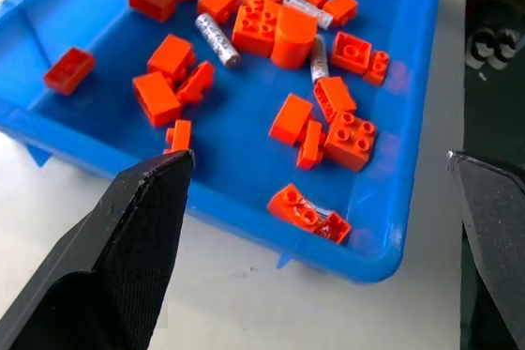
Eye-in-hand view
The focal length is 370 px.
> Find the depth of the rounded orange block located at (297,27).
0.271m.
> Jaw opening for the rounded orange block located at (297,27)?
0.028m.
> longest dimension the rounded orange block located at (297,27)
0.043m.
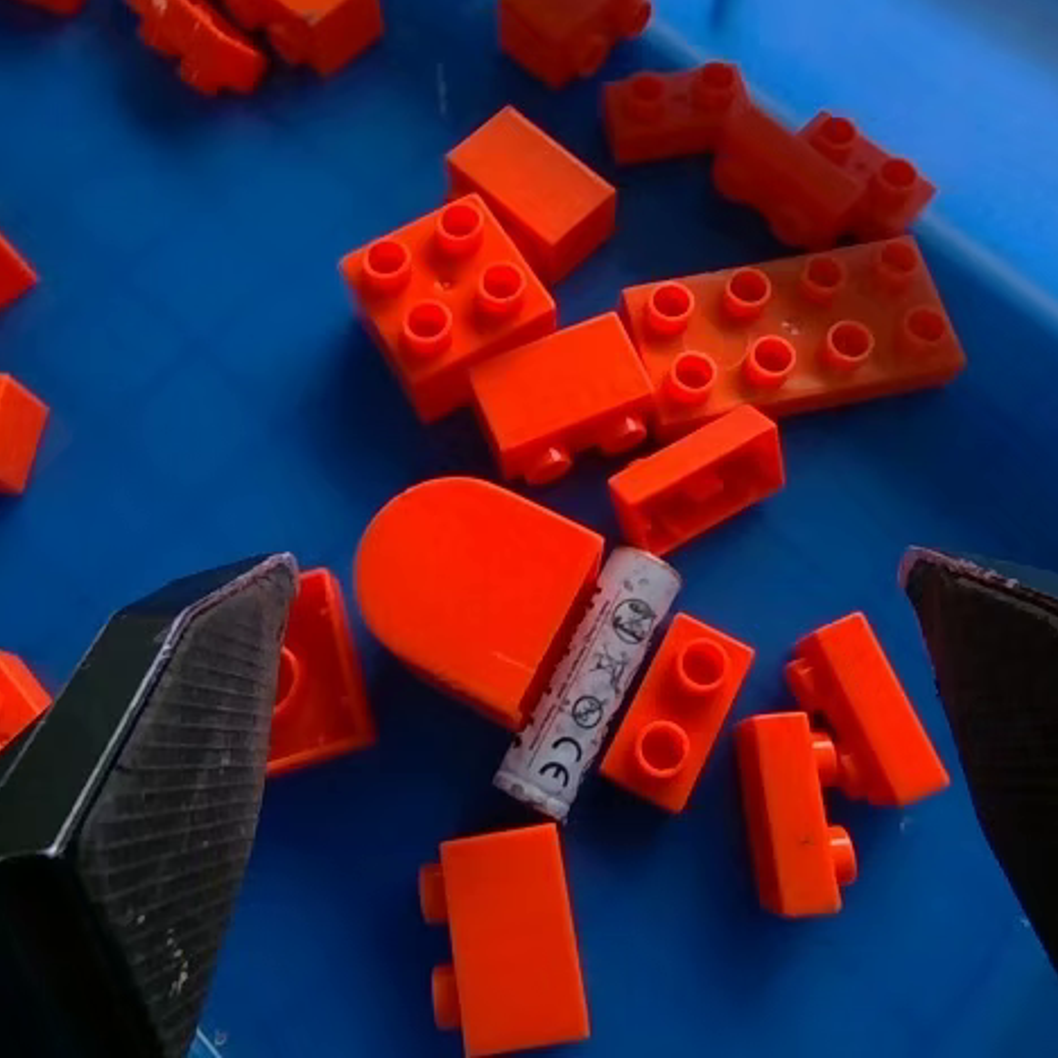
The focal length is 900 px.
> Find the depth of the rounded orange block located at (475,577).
0.135m.
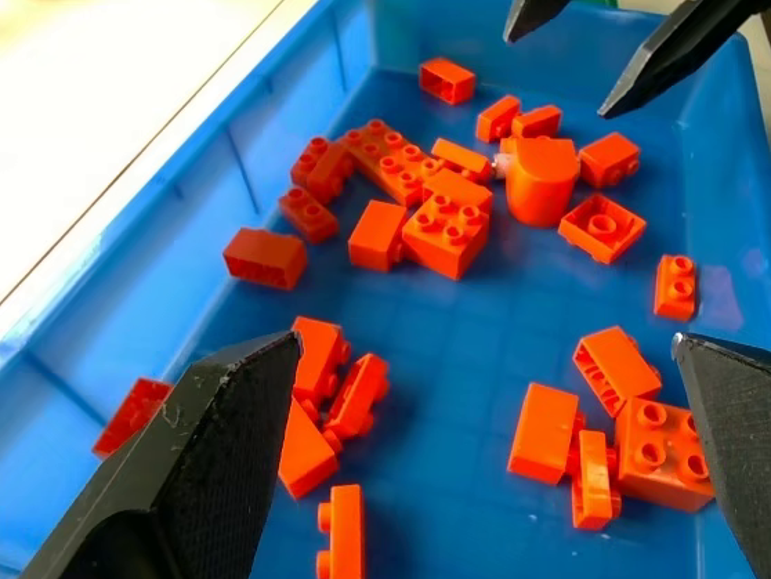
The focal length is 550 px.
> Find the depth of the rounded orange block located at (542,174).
0.253m.
